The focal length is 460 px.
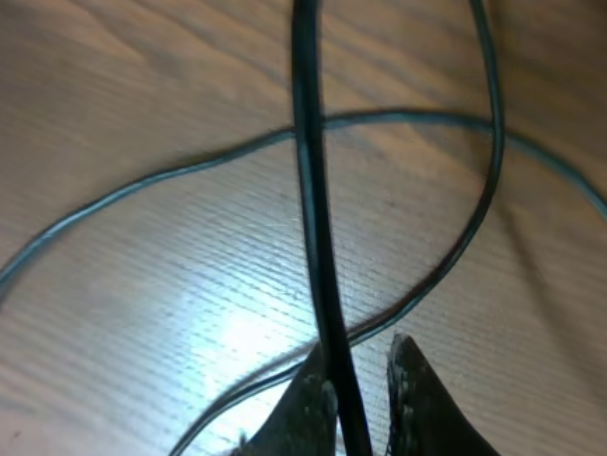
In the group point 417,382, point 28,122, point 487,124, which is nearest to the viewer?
point 417,382

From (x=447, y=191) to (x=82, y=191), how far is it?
0.172 m

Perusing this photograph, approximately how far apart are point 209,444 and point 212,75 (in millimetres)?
177

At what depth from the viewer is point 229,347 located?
0.735 ft

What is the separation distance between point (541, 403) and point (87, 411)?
222 millimetres

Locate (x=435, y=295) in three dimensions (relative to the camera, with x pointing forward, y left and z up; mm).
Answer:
(201, -60, -30)

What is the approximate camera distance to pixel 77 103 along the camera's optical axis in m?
0.224

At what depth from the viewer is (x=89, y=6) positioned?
0.217 m

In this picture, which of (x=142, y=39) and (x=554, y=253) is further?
(x=142, y=39)

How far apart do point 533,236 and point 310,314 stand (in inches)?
4.20

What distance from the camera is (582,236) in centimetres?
18.6

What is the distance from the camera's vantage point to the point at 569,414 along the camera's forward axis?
0.642ft

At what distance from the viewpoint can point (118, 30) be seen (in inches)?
8.50

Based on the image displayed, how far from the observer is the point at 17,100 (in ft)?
0.755

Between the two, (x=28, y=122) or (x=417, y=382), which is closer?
(x=417, y=382)

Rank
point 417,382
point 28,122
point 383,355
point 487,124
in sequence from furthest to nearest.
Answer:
point 28,122 > point 383,355 > point 487,124 > point 417,382

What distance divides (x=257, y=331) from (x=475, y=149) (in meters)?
0.131

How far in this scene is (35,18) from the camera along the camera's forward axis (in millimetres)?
223

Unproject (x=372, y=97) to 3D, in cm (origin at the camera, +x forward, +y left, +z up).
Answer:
(19.7, -3.1, 5.7)

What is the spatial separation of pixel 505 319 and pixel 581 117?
0.094m

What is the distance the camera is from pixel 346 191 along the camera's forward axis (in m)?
0.204

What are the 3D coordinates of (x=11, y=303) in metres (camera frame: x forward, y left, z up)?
(0.244, 0.144, -0.038)

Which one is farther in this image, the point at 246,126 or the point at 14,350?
the point at 14,350
